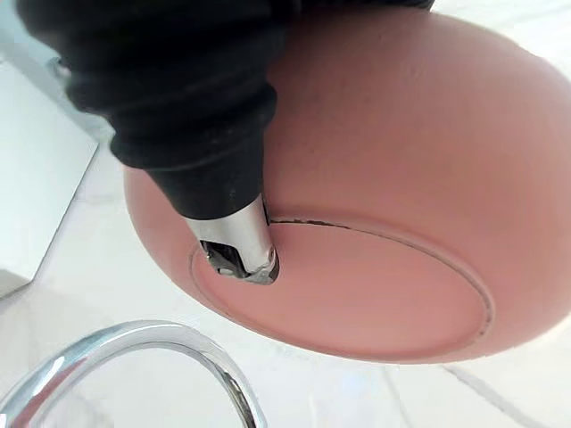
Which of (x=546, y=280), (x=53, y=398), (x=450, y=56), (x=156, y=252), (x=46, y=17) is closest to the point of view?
(x=46, y=17)

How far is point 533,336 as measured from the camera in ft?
0.363

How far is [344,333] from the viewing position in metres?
0.149

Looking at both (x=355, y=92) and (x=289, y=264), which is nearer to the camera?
(x=355, y=92)

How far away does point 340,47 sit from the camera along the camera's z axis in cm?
6.4

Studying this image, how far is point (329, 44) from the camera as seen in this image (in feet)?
0.212

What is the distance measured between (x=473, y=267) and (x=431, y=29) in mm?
71

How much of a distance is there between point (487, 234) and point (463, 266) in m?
0.013

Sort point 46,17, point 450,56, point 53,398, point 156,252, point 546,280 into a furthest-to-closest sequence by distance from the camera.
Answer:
point 53,398
point 156,252
point 546,280
point 450,56
point 46,17

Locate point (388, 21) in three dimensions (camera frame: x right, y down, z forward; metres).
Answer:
(0.026, -0.048, 0.063)

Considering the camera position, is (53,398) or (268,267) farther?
(53,398)

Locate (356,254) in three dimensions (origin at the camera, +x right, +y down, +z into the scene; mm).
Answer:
(26, 10, 92)

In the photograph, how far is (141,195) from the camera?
10.1 centimetres

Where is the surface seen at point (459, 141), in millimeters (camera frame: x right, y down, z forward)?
(47, -22, 70)

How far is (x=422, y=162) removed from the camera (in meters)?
0.073

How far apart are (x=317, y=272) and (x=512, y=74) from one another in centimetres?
8.1

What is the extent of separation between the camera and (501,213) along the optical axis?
0.249 ft

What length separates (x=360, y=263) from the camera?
96 mm

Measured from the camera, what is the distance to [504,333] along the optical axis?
0.110m

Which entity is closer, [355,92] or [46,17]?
[46,17]

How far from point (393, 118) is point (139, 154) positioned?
61 millimetres
